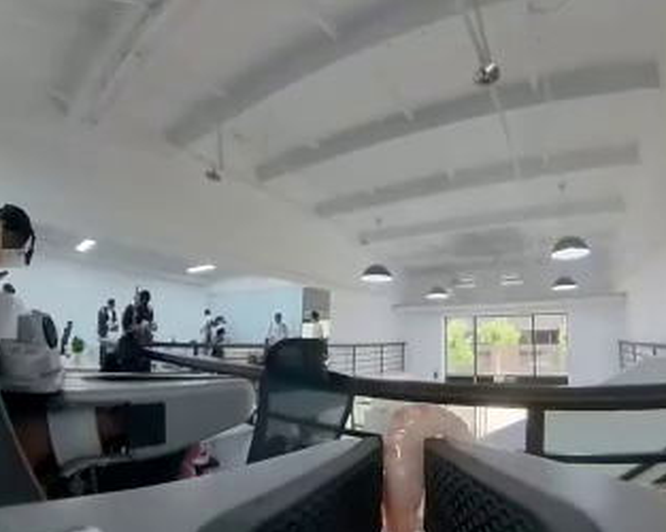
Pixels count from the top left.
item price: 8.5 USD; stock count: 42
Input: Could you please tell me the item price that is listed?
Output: The listed item price is 8.5 USD.
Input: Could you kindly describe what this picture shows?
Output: A gripper with a pinkish, curved object between its dark textured jaws is seen in a bright, white-ceilinged indoor space with railings, a mesh-backed chair, hanging lamps and several people in the background.
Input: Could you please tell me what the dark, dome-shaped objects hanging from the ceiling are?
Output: Pendant lamps
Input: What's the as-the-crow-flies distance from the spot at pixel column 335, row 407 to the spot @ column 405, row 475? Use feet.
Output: Around 3.5 feet
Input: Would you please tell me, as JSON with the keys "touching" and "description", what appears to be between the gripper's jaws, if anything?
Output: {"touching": true, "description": "a pinkish, curved, glossy object"}
